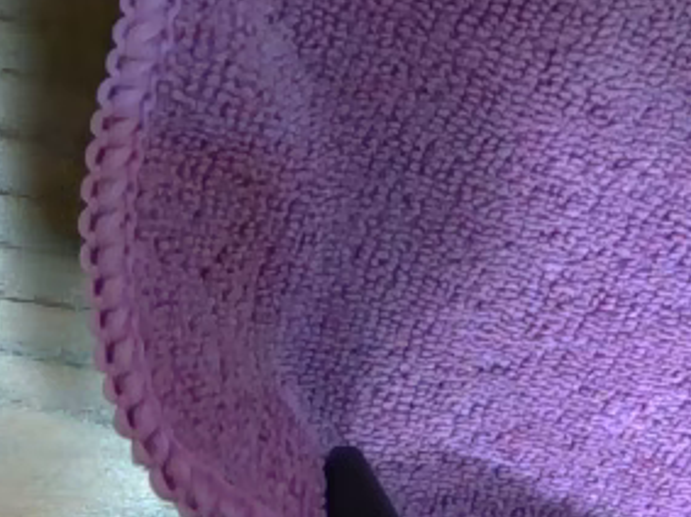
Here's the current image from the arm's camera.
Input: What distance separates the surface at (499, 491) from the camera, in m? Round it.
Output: ~0.12 m.
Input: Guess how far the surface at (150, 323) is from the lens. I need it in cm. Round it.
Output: ~9 cm.
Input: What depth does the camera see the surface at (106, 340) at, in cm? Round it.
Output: ~9 cm.
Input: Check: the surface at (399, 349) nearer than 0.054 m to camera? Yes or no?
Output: No.
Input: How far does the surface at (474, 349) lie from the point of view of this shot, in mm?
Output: ~110 mm.
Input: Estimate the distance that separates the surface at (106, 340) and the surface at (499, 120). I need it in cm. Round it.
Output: ~5 cm.
